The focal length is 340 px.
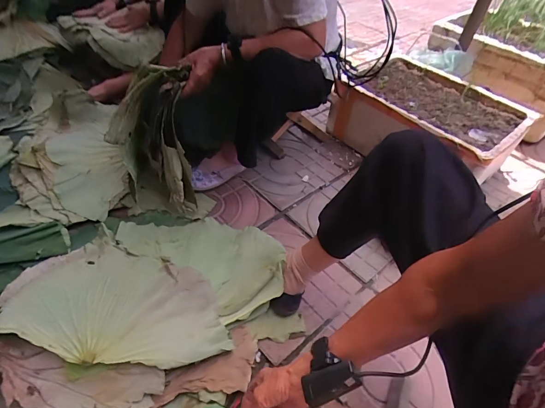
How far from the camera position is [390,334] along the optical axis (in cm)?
40.6

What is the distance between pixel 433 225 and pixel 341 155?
695 millimetres

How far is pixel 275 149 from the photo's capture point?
3.530ft

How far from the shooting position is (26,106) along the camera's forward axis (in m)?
1.105

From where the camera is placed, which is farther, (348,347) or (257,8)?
(257,8)

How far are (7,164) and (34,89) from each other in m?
0.341

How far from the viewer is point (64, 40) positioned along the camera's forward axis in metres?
1.224

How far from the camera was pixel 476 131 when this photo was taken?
103.2 centimetres

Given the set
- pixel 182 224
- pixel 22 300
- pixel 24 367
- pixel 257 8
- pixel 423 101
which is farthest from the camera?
pixel 423 101

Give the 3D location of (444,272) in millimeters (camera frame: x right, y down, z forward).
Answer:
(181, 73, 361)

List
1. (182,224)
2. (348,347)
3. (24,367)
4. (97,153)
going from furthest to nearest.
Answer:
(97,153) > (182,224) > (24,367) > (348,347)

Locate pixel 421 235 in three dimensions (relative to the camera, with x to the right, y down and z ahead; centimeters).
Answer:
(22.7, 4.8, 52.2)

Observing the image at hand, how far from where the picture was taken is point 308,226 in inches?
38.24

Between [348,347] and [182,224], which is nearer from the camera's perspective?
[348,347]

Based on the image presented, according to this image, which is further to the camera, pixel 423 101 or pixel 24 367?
pixel 423 101

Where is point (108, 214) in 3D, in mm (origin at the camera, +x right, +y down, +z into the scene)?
(-426, 27, 890)

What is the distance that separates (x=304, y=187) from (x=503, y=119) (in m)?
0.647

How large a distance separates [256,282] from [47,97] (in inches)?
37.99

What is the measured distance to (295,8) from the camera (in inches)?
27.94

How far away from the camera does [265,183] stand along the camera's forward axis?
41.02 inches

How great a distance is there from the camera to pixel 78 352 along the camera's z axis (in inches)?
22.08

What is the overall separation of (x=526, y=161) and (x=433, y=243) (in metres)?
0.994

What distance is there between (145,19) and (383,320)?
1200mm
